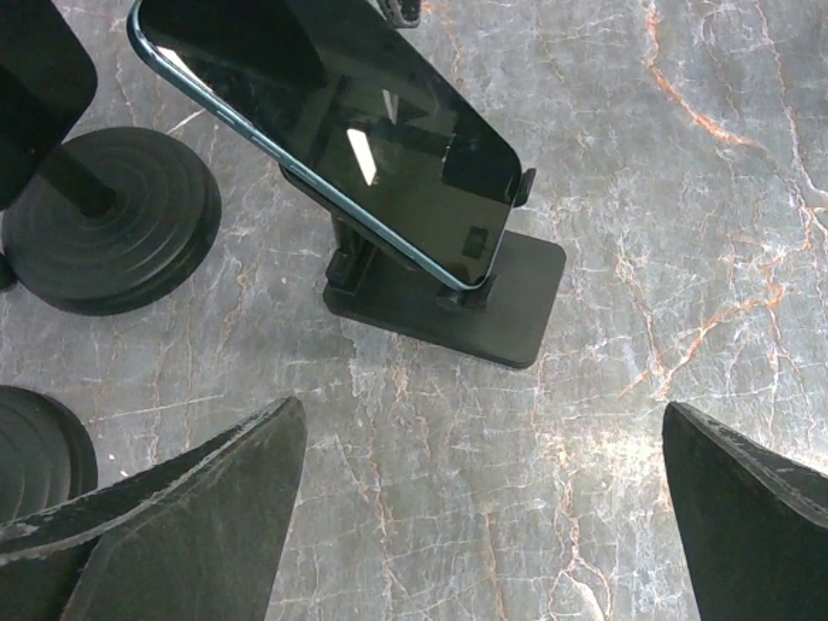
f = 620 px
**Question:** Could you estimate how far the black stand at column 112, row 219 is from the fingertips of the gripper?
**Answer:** 27.5 cm

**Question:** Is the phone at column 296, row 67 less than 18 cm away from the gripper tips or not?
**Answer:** Yep

